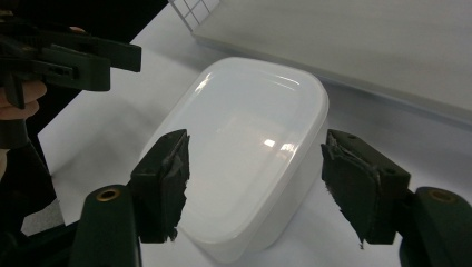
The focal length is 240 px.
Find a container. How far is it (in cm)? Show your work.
Pixel: (249, 111)
Edge pixels: (182, 230), (301, 71)
Apparent span = √((301 − 182)² + (230 − 71)²) = 199 px
True span ≈ 12.4 cm
Depth = focal length × true span / apparent span = 240 × 12.4 / 199 = 15.0 cm
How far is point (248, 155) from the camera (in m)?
0.147
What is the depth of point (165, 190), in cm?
6.9
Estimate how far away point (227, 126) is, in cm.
16.6
